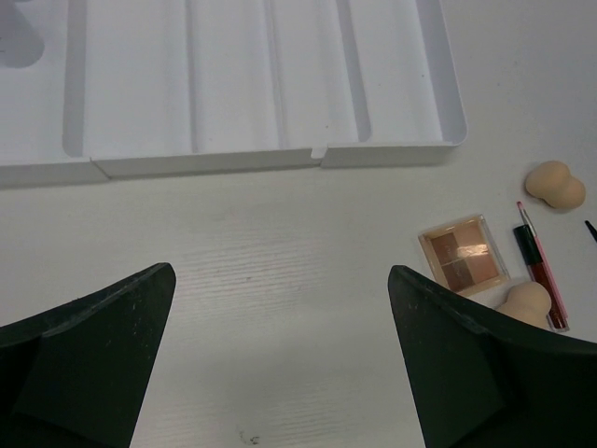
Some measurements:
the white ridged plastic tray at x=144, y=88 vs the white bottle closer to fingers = the white ridged plastic tray
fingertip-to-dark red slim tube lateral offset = 23 cm to the right
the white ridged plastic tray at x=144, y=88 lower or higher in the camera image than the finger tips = higher
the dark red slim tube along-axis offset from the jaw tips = 11 cm
